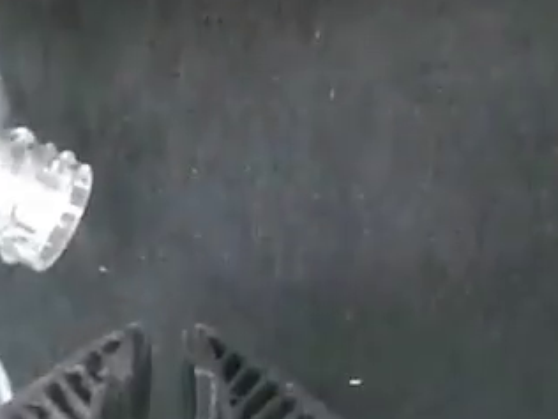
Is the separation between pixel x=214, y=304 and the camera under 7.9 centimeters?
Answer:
No.
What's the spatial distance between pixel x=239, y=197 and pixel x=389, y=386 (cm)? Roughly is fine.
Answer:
4 centimeters.
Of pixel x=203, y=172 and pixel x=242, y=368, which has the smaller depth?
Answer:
Pixel x=242, y=368.
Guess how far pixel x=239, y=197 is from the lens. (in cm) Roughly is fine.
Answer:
14 centimeters.
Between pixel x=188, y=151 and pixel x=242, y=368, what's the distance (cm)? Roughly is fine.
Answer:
4 centimeters.
